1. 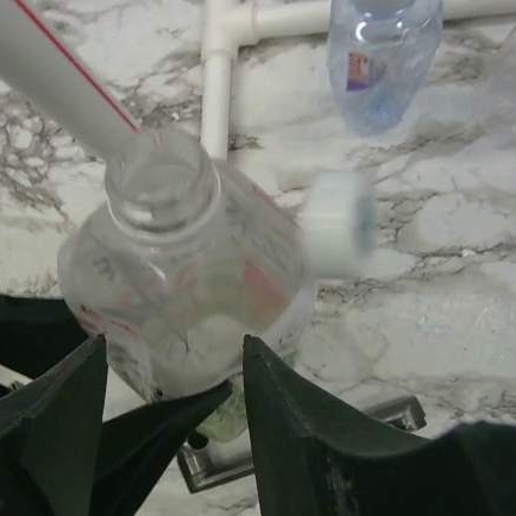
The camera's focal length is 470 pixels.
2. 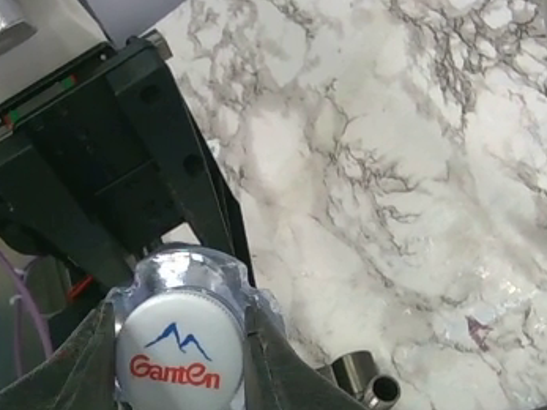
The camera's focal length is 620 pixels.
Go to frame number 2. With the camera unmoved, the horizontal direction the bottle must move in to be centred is right.
